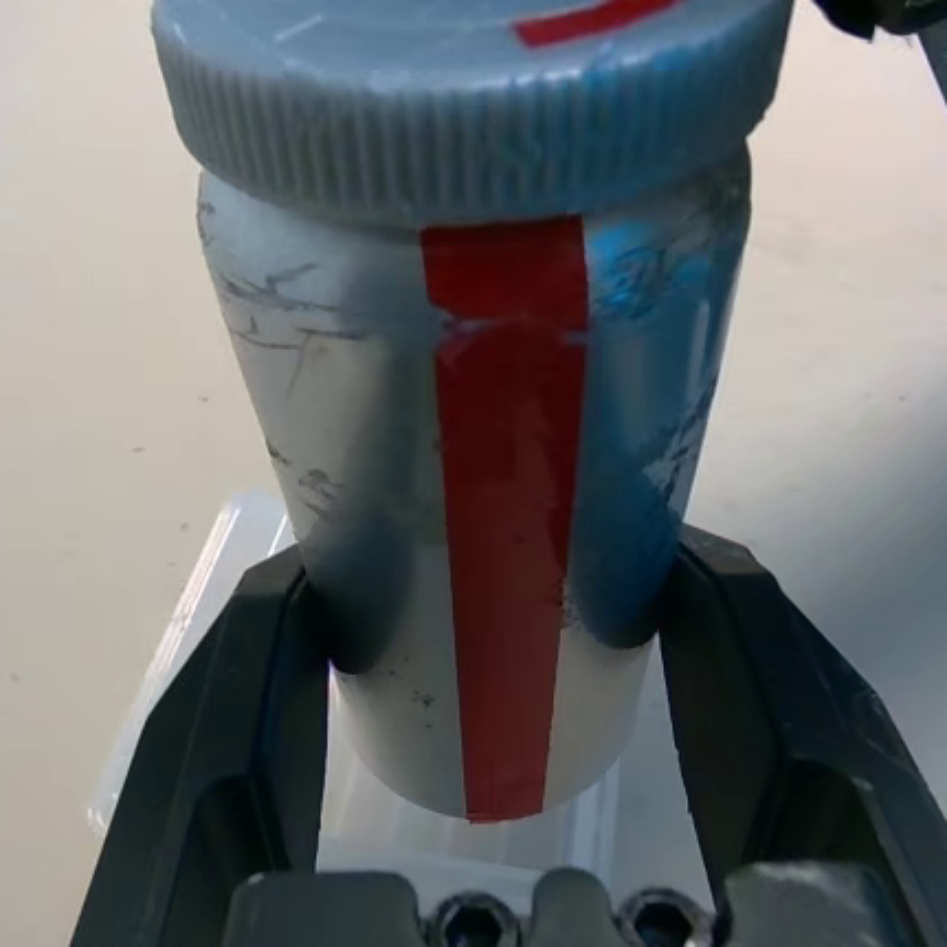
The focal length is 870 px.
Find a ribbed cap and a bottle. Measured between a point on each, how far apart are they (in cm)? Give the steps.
Ribbed cap: at (379, 110), depth ≈ 5.9 cm
Bottle: at (473, 209), depth ≈ 6.3 cm
Gap in the image plane ≈ 0.8 cm
Depth gap = 6.3 − 5.9 = 0.4 cm
Straight-line distance = √(gap in the image plane² + depth gap²) = √(0.8² + 0.4²) = 0.9 cm
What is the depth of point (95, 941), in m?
0.067
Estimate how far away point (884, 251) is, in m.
0.323
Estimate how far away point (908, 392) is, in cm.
27.8
